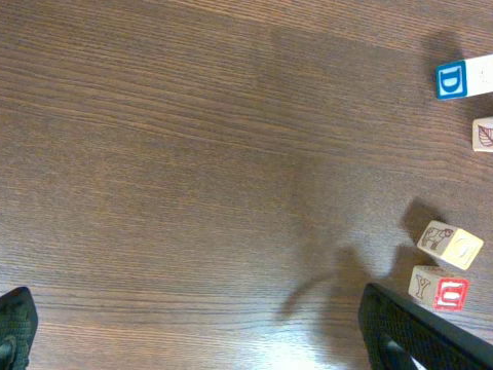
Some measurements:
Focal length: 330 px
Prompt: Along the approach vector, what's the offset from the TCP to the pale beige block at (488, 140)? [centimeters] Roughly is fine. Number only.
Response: 21

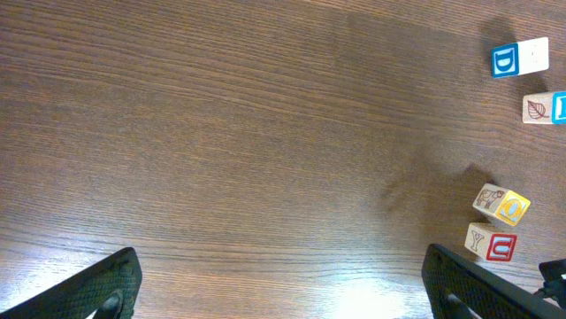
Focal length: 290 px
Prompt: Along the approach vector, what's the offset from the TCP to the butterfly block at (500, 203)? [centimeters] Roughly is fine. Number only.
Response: 17

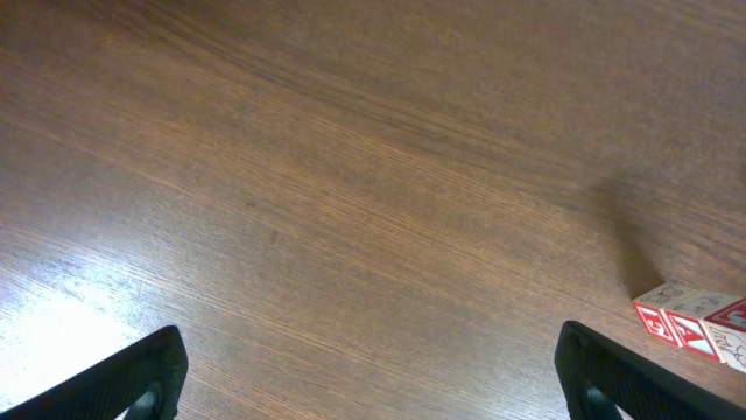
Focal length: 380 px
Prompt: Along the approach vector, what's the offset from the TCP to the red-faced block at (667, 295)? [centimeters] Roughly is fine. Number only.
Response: 15

